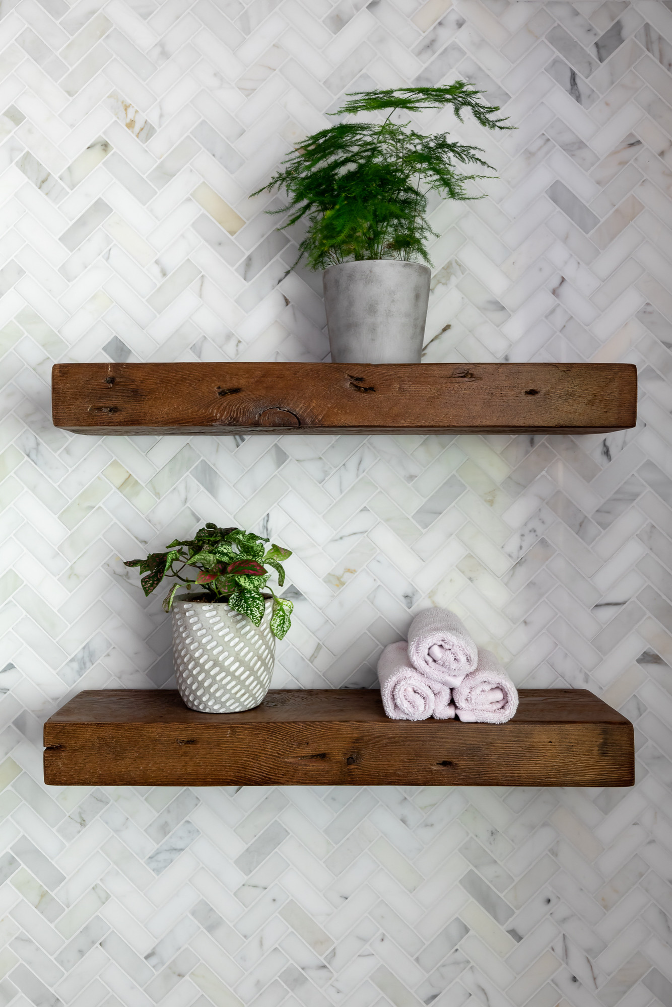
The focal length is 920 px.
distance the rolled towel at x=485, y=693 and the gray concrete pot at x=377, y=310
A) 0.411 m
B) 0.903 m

A)

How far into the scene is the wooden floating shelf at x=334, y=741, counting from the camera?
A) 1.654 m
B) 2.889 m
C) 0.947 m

C)

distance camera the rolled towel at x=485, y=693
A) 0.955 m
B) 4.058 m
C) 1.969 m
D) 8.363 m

A)

